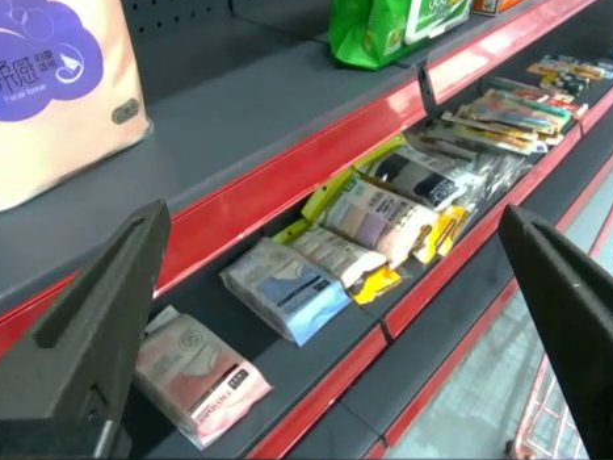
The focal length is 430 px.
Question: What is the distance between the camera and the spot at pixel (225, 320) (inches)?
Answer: Estimated at 27.5 inches.

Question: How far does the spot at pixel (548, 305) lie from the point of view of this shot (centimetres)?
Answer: I'd say 10.2 centimetres.

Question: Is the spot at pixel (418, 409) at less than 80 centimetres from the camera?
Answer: no

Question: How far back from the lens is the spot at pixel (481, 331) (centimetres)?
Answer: Estimated at 114.0 centimetres.

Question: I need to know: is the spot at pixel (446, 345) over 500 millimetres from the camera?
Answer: yes

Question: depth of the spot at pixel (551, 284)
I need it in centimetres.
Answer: Its depth is about 10.1 centimetres.

